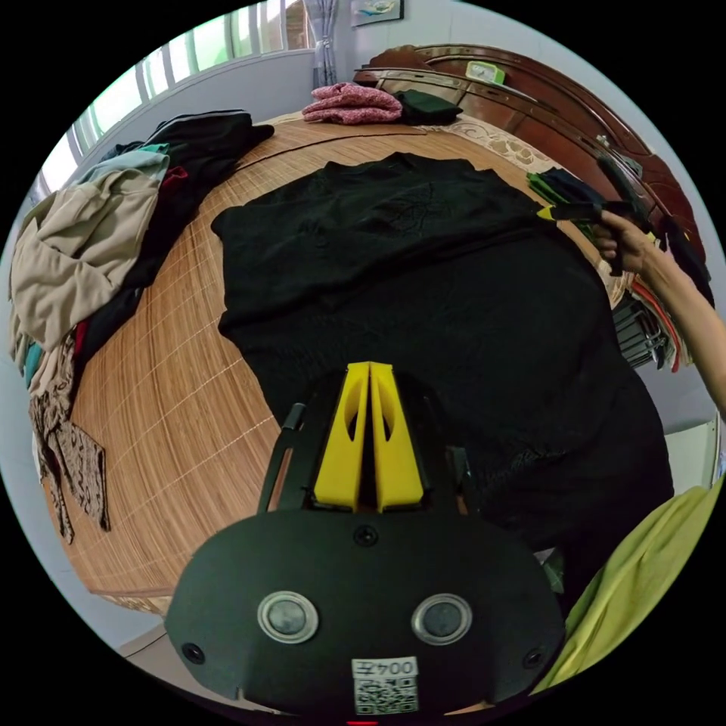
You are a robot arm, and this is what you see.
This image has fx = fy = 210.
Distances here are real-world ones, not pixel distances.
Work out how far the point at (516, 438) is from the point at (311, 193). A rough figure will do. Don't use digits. Forty-seven centimetres
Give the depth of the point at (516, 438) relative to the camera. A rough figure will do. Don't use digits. Eighteen centimetres
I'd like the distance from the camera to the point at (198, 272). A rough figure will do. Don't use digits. Twenty-six centimetres
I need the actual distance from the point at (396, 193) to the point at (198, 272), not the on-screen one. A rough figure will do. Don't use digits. Thirty-five centimetres
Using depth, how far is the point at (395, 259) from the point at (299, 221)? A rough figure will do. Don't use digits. Sixteen centimetres
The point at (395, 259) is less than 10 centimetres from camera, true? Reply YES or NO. NO
